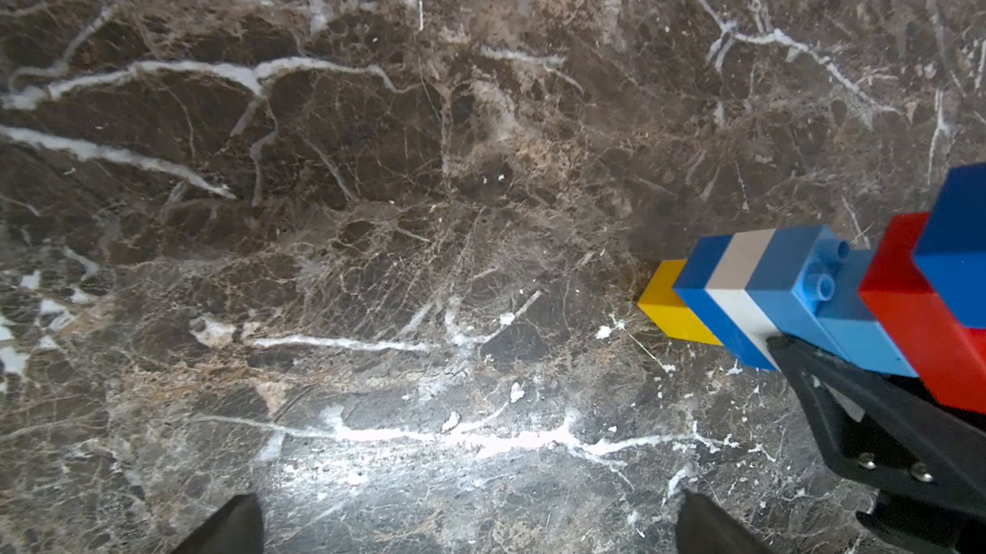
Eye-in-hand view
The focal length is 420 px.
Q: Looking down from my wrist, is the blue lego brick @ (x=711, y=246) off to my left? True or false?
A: False
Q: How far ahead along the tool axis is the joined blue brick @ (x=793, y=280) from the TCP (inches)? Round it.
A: 3 inches
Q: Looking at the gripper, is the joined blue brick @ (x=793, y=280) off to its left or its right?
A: Right
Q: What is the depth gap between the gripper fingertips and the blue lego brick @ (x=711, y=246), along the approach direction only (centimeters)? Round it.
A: 13 centimeters
